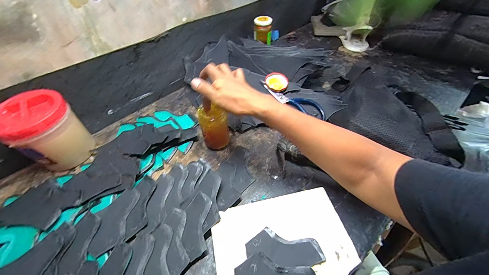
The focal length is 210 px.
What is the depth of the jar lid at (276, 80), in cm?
55.9
